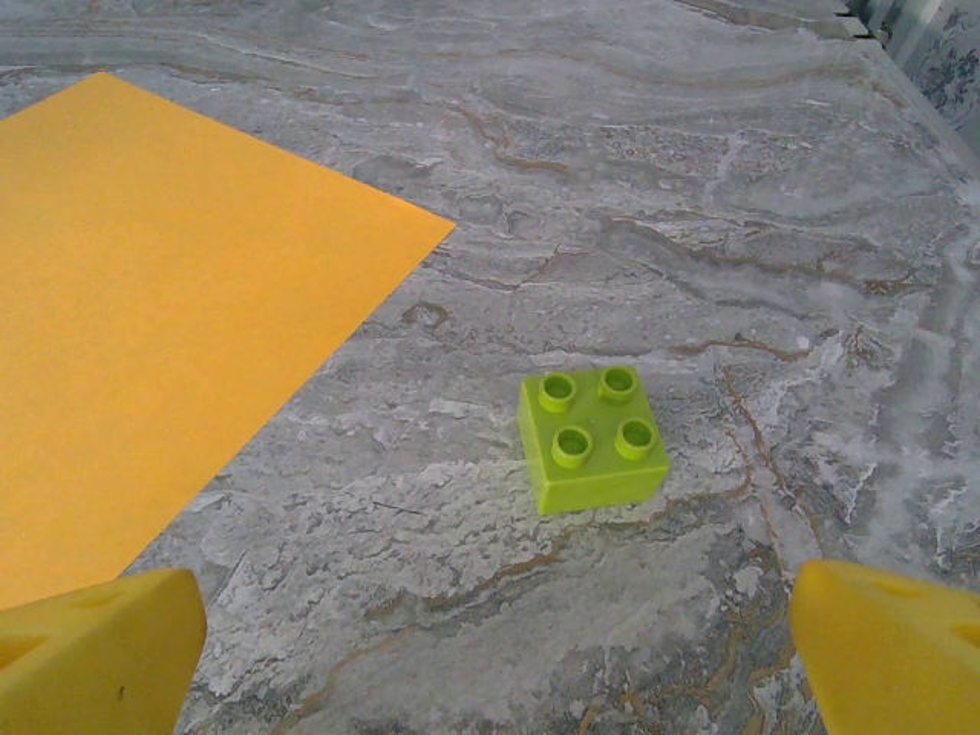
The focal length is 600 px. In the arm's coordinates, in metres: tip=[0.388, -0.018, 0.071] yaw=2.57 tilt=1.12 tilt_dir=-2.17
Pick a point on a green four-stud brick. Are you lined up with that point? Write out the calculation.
Green four-stud brick: pixel (593, 441)
Where the gripper would land if it went straight down: (489, 672)
Offset right in the picture ≈ 0.025 m
Offset up in the picture ≈ 0.048 m
Picture right, in the arm's axes = (cos(yaw), sin(yaw)) = (cos(2.57), sin(2.57)) = (-0.841, 0.541)
Picture up, in the arm's axes = (-sin(yaw), cos(yaw)) = (-0.541, -0.841)
Move = offset right * picture right + offset up * picture up = 0.025 * (-0.841, 0.541) + 0.048 * (-0.541, -0.841) = (-0.047, -0.027) m
New position = tip + move = (0.388, -0.018) + (-0.047, -0.027) = (0.341, -0.045) m
Distance to move = sqrt((-0.047)^2 + (-0.027)^2) = 0.054 m
Lined up (within 0.02 m)? 0.054 >= 0.02, so no
